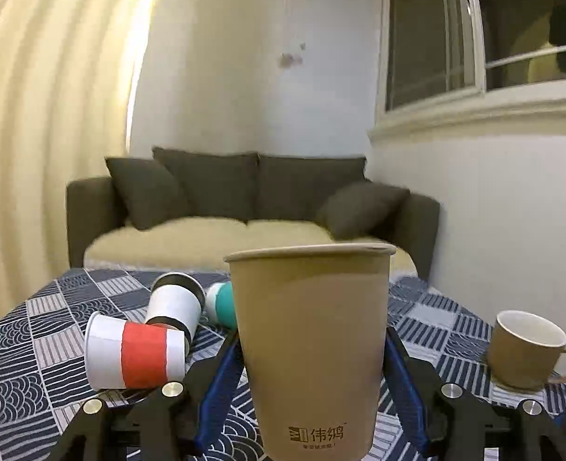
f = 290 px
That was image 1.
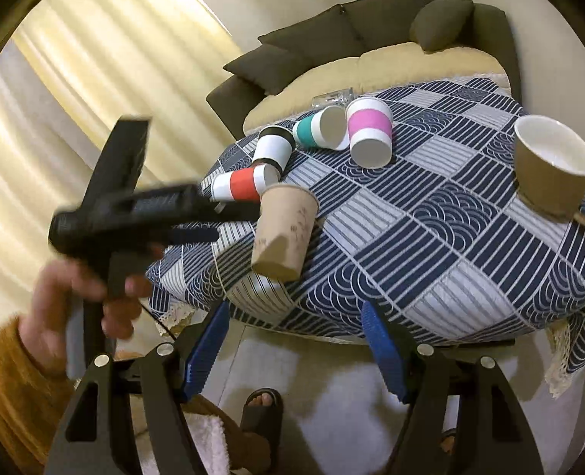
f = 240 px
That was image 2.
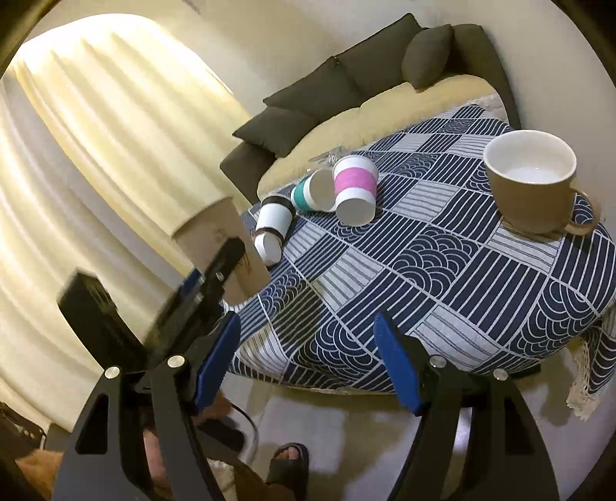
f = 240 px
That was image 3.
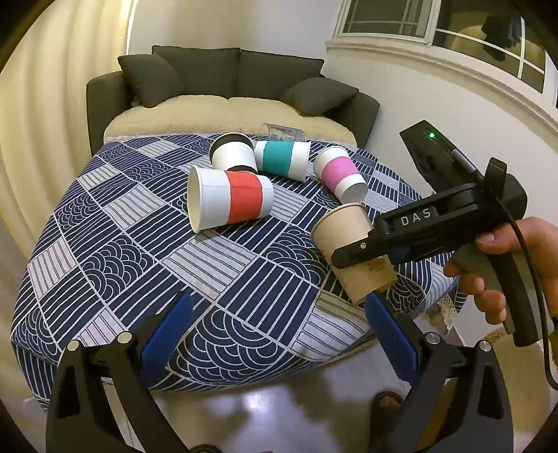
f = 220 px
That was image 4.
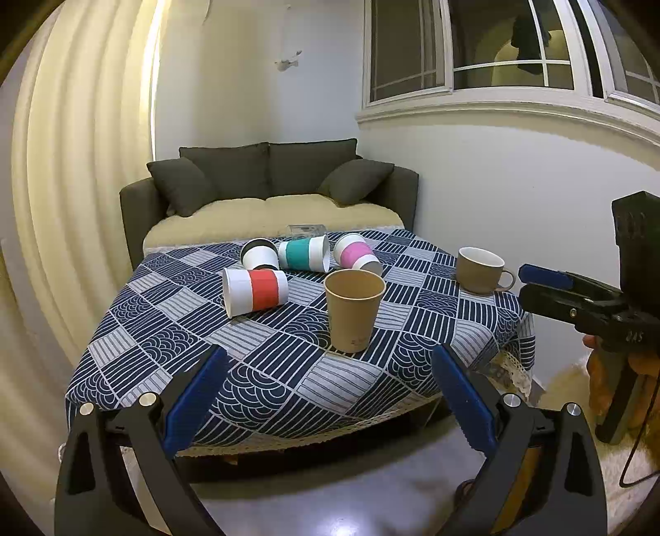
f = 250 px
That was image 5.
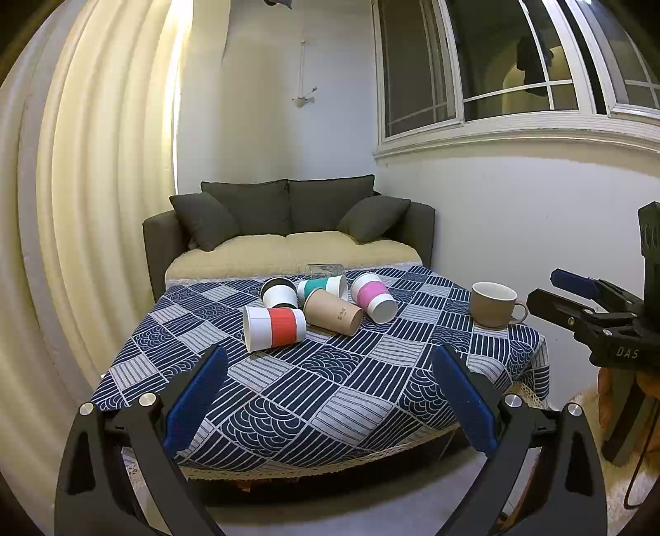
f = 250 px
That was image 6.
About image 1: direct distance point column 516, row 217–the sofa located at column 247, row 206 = 111.9 cm
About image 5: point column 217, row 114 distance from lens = 124.2 cm
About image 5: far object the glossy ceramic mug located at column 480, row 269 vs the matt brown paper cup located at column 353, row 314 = the glossy ceramic mug
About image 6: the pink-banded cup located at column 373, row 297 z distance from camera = 46.2 cm
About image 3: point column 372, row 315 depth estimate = 21.2 cm
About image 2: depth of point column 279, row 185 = 24.7 cm
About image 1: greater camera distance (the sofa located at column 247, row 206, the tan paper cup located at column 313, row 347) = the sofa
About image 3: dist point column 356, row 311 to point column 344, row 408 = 47.6 cm
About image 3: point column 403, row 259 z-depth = 23.4 cm
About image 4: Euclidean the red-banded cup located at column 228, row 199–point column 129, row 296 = 14.0 cm
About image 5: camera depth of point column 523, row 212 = 62.4 cm
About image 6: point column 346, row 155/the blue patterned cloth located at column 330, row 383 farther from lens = point column 346, row 155
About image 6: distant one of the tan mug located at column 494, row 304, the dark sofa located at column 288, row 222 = the dark sofa
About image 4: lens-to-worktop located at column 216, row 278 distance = 19.9 cm
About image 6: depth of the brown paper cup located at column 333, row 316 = 41.6 cm
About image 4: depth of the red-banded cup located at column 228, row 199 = 21.5 cm
